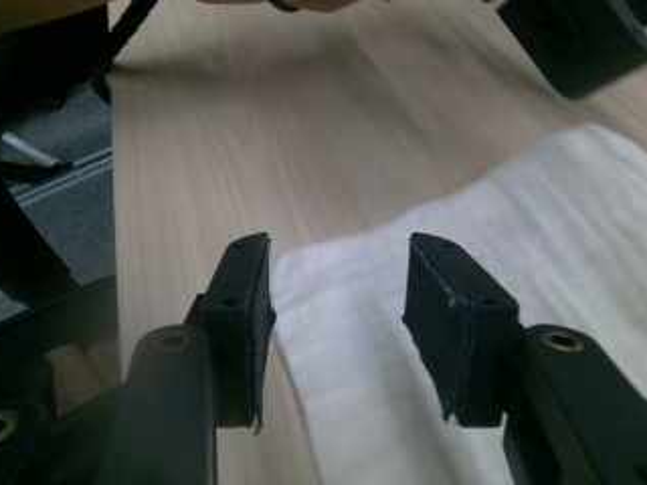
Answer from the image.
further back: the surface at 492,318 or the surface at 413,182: The surface at 413,182
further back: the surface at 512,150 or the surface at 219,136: The surface at 219,136
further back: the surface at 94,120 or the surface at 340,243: The surface at 94,120
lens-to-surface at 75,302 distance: 36.8 centimetres
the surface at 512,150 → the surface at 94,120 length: 149.3 centimetres
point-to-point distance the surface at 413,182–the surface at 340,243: 4.0 centimetres
